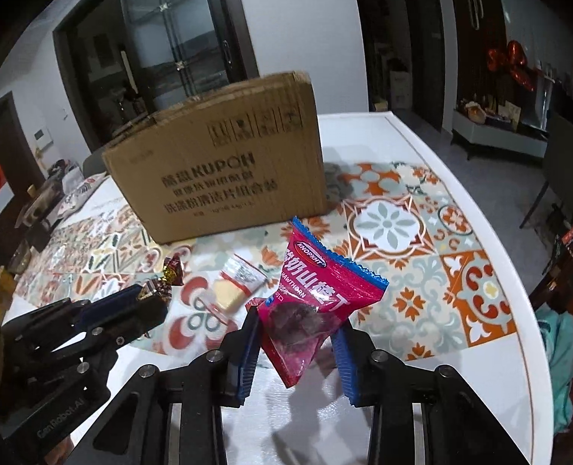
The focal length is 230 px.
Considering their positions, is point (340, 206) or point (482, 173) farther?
point (482, 173)

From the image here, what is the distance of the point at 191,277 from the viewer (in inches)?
9.45

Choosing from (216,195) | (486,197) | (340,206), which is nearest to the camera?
(216,195)

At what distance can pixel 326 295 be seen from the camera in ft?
0.308

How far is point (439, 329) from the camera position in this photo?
14.7 centimetres

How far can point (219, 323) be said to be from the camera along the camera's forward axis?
19.4cm

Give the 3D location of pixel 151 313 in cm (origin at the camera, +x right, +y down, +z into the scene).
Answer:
(-8.0, 4.6, 11.4)

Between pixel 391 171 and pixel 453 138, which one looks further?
pixel 453 138

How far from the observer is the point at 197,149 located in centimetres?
20.0

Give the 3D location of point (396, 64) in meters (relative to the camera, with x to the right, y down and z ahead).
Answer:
(1.558, -2.510, 2.478)

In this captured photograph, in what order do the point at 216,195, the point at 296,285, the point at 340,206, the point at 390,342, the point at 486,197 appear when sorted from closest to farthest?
the point at 296,285 → the point at 390,342 → the point at 216,195 → the point at 340,206 → the point at 486,197

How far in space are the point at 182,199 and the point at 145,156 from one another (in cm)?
6.5

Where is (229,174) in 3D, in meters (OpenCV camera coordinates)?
(-0.056, -0.058, 0.222)

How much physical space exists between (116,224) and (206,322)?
34.9cm

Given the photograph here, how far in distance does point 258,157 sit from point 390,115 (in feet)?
1.578

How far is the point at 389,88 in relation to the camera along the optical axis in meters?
2.719

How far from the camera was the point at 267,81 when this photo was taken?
0.905ft

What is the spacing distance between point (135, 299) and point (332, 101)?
139.3 centimetres

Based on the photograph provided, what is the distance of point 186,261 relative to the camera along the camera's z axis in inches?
10.26

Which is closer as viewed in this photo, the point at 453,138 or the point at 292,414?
the point at 292,414

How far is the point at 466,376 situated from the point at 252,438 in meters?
0.169

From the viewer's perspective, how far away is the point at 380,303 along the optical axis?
178 millimetres

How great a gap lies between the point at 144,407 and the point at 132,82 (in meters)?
3.895
